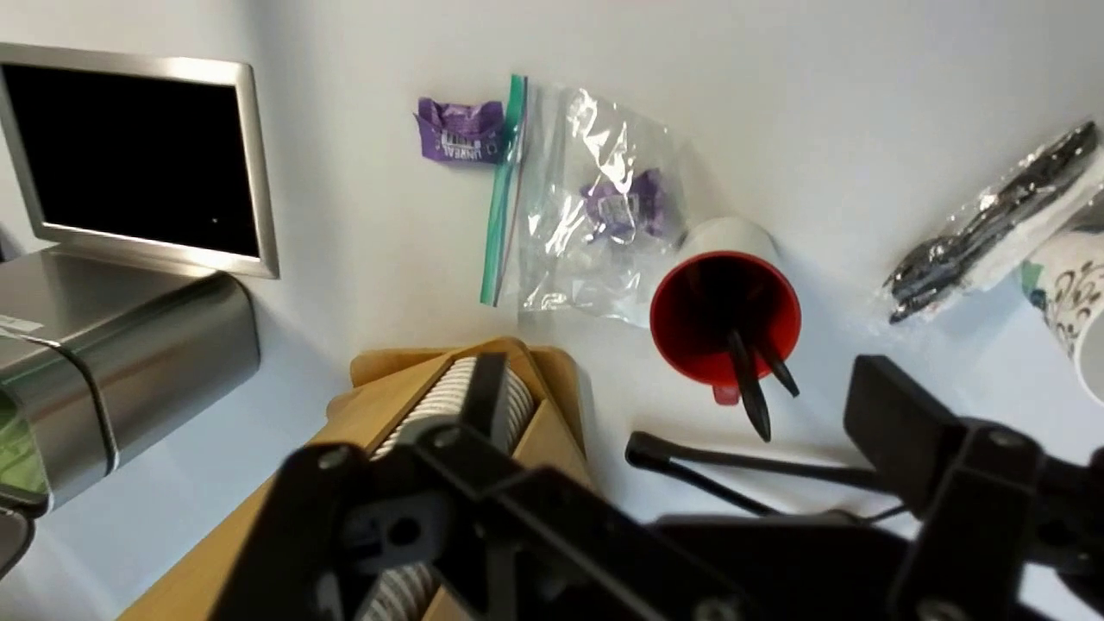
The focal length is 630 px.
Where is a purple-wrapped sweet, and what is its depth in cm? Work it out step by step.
Location: (461, 128)
Edges: (458, 160), (460, 105)
Apparent size = sqrt((460 - 458)^2 + (160 - 105)^2) = 55 px
True size: about 4.0 cm
Distance = focal length * true size / apparent size = 630 * 4.0 / 55 = 45.8 cm
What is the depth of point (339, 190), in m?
0.540
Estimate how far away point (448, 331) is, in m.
0.567
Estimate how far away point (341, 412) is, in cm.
53.0
